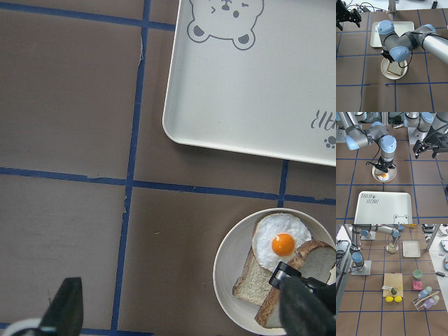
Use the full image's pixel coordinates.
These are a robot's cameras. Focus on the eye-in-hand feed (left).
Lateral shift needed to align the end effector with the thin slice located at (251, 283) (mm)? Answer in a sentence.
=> The arm's lateral step to align the jaws with the thin slice located at (251, 283) is 135 millimetres to the right.
